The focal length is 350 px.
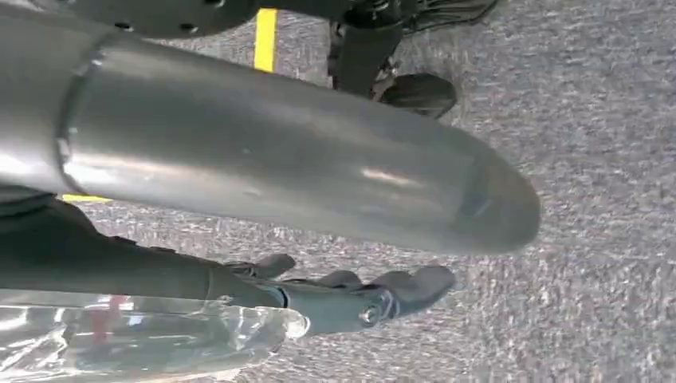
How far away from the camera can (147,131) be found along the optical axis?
48mm

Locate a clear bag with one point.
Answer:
(136,339)
